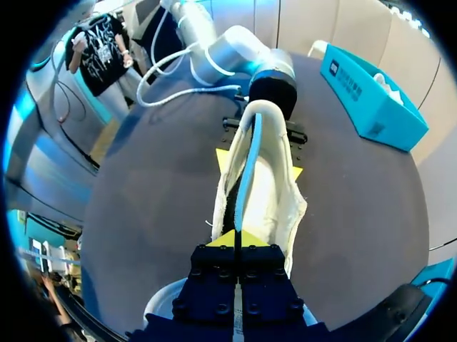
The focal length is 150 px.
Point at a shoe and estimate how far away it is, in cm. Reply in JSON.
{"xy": [260, 202], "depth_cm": 15.6}
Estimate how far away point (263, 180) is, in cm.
16.2
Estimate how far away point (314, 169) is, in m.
0.238
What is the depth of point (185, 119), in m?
0.304
